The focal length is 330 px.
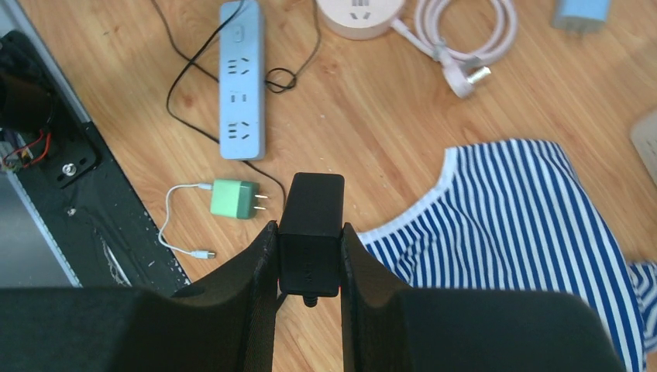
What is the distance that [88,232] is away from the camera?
1.317ft

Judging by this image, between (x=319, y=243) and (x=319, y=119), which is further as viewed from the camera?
(x=319, y=119)

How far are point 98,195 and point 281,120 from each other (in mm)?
244

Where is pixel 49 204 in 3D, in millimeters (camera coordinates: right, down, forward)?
(-340, 25, 408)

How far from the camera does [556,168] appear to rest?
1.052ft

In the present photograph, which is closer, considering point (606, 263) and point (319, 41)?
point (606, 263)

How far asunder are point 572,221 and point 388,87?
0.735 ft

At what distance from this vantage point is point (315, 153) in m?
0.38

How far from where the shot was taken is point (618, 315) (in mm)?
287

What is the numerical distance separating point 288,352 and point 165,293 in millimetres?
162

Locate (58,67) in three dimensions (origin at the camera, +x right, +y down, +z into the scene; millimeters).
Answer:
(-337, -148, 417)

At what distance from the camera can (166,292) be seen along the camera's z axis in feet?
1.30

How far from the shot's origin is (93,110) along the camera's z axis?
1.340 ft

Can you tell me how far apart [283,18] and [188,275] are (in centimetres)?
32.0

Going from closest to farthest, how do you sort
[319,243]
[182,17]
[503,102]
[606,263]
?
1. [319,243]
2. [606,263]
3. [503,102]
4. [182,17]

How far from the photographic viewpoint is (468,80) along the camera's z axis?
33.5 cm

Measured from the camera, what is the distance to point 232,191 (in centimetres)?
36.1
